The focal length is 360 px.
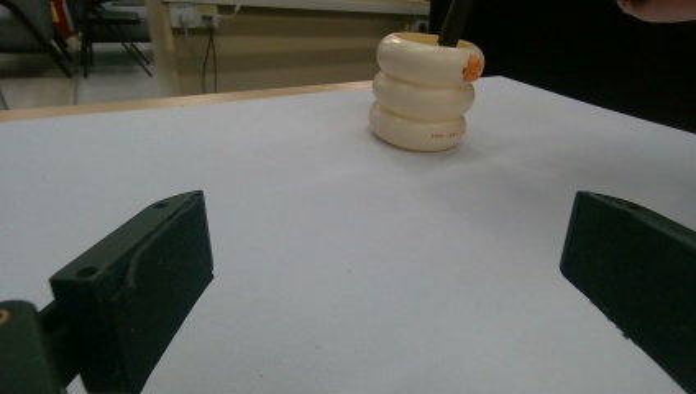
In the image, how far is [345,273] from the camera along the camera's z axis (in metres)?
0.205

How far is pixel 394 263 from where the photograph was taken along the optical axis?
21.7 centimetres

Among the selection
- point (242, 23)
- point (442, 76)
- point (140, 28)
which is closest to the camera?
point (442, 76)

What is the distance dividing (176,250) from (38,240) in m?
0.188

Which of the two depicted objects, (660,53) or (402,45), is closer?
(402,45)

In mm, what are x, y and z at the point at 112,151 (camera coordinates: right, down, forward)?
(-198, -38, 297)

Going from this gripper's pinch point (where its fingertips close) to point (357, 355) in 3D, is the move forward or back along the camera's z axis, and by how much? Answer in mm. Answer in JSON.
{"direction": "forward", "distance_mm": 50}

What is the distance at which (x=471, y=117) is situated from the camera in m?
0.474

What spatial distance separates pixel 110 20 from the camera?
2.643m

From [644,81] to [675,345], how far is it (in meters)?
0.962

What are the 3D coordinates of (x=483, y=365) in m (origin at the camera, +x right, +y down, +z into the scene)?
(0.062, 0.077, 0.163)

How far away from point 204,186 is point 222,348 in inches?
5.66

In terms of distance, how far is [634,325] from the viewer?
7.6 cm

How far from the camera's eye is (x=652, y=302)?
73 millimetres

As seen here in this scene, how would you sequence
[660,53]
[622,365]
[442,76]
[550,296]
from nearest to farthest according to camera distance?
[622,365] → [550,296] → [442,76] → [660,53]

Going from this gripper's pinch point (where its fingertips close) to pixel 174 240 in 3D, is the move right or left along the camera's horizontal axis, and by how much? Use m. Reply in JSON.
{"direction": "left", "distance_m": 0.047}

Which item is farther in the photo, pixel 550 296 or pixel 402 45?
pixel 402 45

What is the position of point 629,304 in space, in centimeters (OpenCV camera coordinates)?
(6.1, 2.3, 7.7)

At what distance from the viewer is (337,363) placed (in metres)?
0.158

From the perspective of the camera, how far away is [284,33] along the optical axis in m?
1.533

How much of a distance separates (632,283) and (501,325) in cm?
11.9

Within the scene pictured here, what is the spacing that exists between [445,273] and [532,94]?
1.687 feet

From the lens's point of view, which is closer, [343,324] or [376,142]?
[343,324]

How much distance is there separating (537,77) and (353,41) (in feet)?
3.048

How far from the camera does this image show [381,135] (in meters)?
0.363

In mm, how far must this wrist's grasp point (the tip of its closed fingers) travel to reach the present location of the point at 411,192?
182

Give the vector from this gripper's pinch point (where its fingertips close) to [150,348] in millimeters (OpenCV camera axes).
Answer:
(-47, 27, -45)
